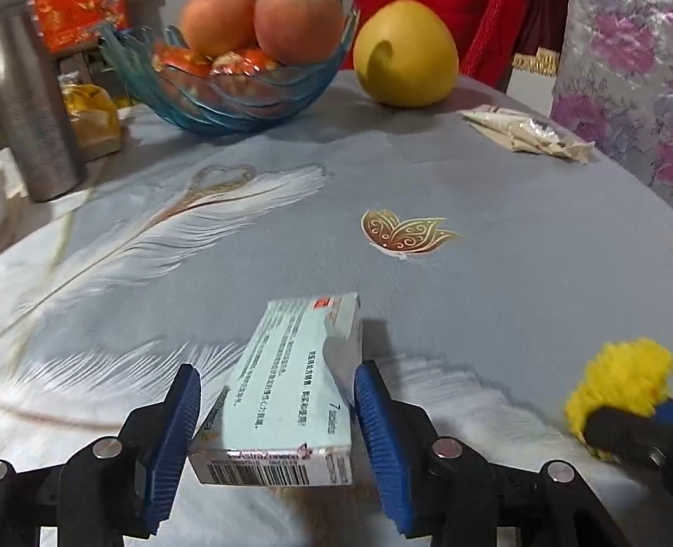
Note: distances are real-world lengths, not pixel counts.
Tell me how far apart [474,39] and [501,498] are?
0.84 metres

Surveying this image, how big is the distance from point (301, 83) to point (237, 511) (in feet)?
1.13

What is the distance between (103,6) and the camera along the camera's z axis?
4.043ft

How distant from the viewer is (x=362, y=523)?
0.418ft

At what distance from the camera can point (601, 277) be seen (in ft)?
0.74

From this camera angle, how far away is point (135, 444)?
0.07 meters

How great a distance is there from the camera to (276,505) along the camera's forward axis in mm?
132

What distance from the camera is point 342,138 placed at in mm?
364

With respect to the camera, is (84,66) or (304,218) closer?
(304,218)

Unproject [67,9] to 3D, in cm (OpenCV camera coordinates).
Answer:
(-113.9, -120.2, 115.7)

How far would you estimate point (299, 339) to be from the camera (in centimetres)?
14.1

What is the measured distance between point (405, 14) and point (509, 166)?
0.675 feet

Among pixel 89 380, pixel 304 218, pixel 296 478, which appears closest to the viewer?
pixel 296 478

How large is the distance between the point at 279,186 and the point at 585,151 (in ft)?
1.05

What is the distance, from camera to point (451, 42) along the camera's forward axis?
1.274 ft

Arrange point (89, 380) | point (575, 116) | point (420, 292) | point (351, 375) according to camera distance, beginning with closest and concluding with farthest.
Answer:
point (351, 375) → point (89, 380) → point (420, 292) → point (575, 116)

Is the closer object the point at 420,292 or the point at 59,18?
the point at 420,292

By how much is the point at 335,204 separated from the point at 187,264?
4.40 inches

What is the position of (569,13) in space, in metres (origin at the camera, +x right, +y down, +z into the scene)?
(0.390, -0.402, 0.445)

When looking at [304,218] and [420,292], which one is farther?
[304,218]

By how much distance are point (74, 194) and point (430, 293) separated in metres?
0.32

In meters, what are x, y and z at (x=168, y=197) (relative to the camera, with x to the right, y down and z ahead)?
(-0.131, -0.061, 0.287)

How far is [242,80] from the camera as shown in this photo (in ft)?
1.05
